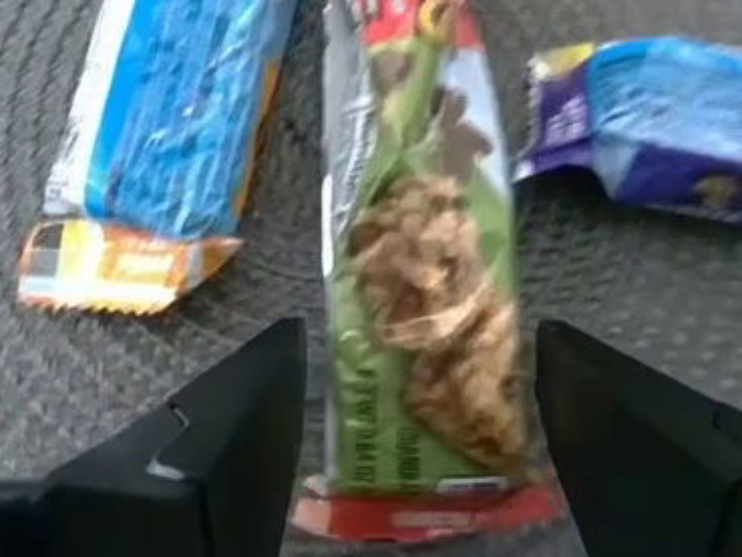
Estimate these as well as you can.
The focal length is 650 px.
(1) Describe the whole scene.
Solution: Three wrapped snack bars lie on a textured gray surface. A green wrapper with red ends is in the middle, between two dark gripper fingers, with a blue and orange wrapper to its left and a blue and purple one to its right.
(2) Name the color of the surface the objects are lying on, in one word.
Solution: Gray
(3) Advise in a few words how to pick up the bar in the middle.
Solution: Grip its sides gently to avoid crushing it.
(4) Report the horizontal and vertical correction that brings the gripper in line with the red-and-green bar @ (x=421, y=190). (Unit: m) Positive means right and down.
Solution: [0.000, -0.026]
